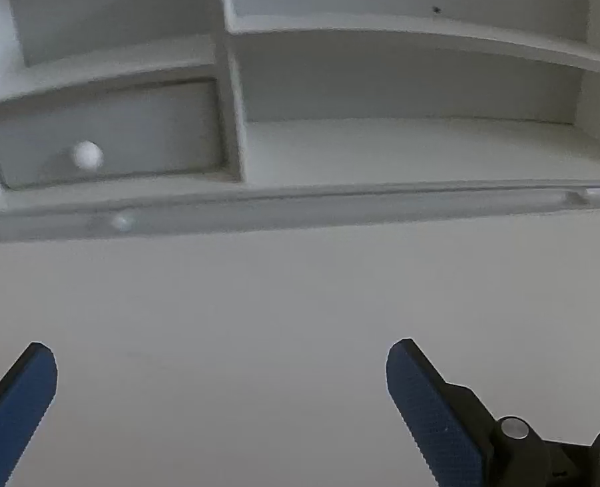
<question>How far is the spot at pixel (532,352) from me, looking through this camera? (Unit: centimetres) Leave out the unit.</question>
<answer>20.8</answer>
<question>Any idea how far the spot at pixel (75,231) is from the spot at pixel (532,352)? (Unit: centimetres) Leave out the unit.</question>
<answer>33.5</answer>
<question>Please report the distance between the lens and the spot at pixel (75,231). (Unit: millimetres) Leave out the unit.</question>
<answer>291</answer>
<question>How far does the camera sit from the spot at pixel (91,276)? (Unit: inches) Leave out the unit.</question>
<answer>9.9</answer>
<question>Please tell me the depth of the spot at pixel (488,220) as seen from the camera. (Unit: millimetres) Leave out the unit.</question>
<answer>313</answer>
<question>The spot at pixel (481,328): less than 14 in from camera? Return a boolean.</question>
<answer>True</answer>
